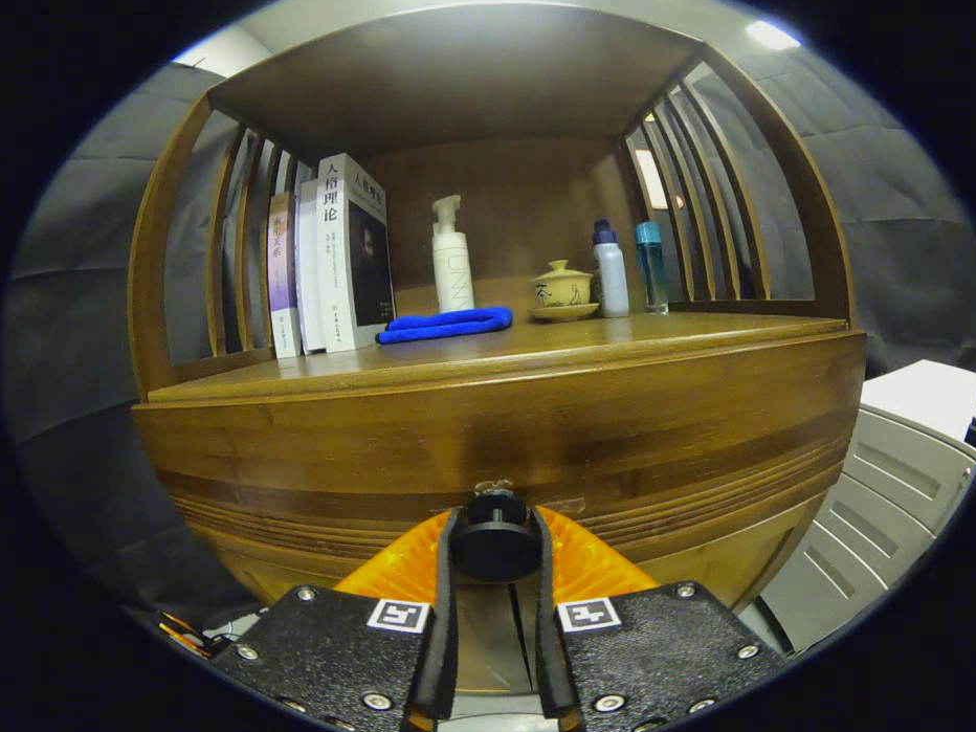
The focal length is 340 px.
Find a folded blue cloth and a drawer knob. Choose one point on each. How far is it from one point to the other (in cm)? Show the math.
Folded blue cloth: at (445, 324), depth: about 35.7 cm
Drawer knob: at (494, 547), depth: about 11.8 cm
Offset across the image: about 14.6 cm
Depth offset = 35.7 - 11.8 = 23.9 cm
Straight-line distance = sqrt(offset across the image^2 + depth offset^2) = sqrt(14.6^2 + 23.9^2) = 28.0 cm
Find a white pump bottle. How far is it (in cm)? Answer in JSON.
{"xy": [452, 256], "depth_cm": 38.0}
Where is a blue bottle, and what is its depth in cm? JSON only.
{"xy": [651, 266], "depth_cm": 40.3}
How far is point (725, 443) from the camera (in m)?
0.149
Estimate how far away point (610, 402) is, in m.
0.146
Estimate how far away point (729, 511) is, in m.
0.151
